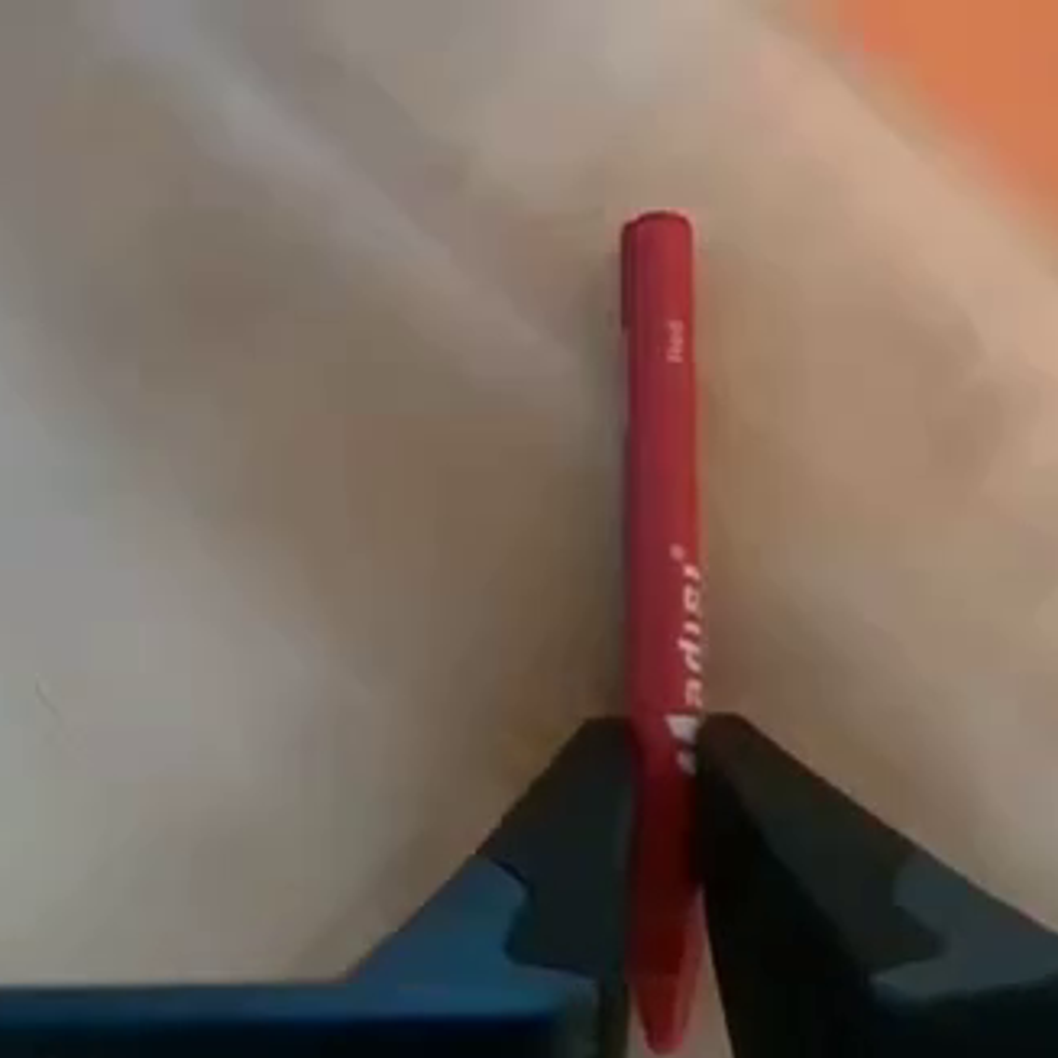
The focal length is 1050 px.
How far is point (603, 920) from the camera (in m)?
0.065
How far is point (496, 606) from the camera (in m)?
0.114
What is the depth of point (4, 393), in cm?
11.7
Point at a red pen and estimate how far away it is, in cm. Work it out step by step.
Location: (655, 486)
Edges: (661, 211), (668, 1053)
Span in the image = √((668 - 661)² + (1053 - 211)²) = 842 px
Real span ≈ 8.4 cm
Depth = focal length · real span / span in the image = 1050 · 8.4 / 842 = 10.5 cm
